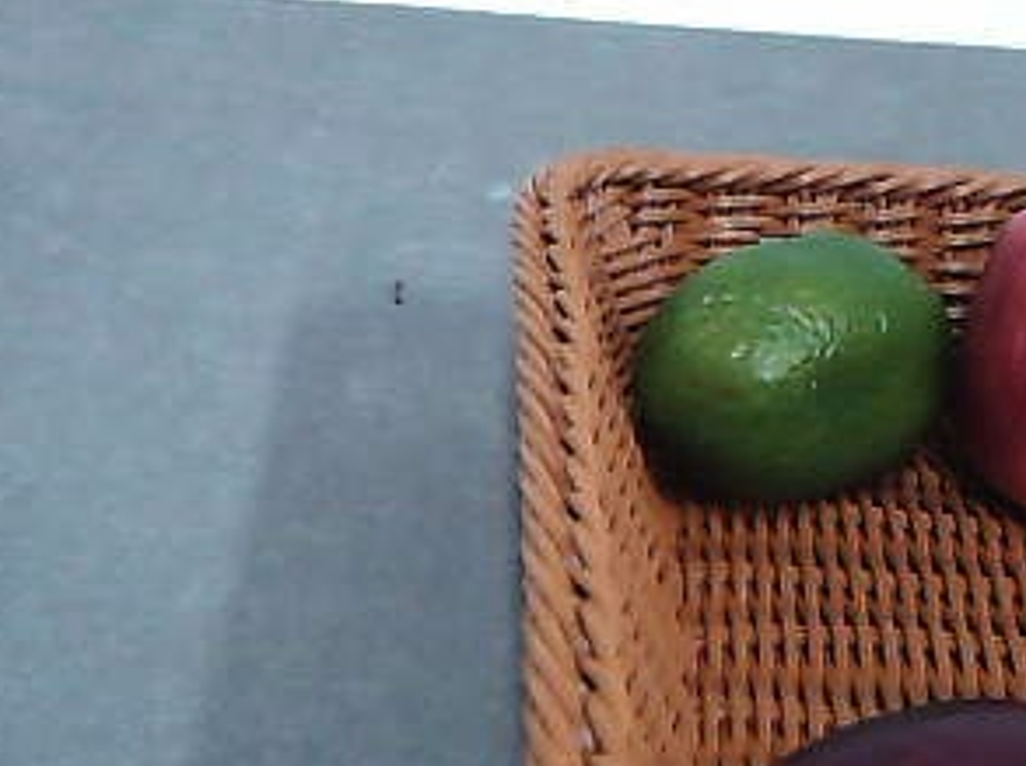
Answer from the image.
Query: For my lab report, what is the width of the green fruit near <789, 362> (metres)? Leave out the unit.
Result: 0.071
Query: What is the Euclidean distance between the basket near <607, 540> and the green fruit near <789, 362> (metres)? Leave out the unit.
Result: 0.094
